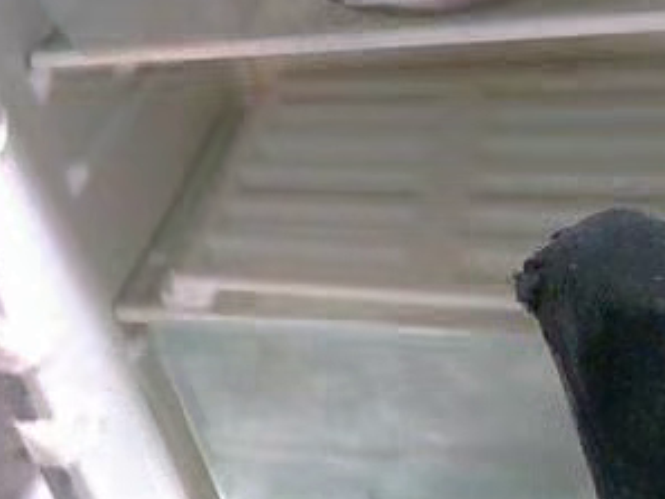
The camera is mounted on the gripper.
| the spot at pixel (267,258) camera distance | 544 mm |
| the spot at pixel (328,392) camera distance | 560 mm |
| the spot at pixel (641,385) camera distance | 84 mm |
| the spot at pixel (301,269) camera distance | 533 mm |
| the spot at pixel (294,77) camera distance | 711 mm |
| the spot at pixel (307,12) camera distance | 425 mm |
